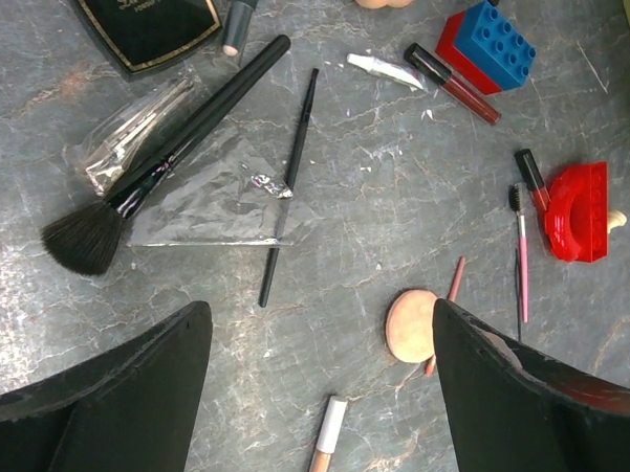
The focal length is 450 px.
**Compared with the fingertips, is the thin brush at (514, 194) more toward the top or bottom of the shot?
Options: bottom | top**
top

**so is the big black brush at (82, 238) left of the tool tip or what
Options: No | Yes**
Yes

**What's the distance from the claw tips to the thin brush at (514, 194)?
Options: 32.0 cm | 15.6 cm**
32.0 cm

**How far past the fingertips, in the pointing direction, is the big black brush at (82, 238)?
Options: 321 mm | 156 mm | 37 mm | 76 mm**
76 mm

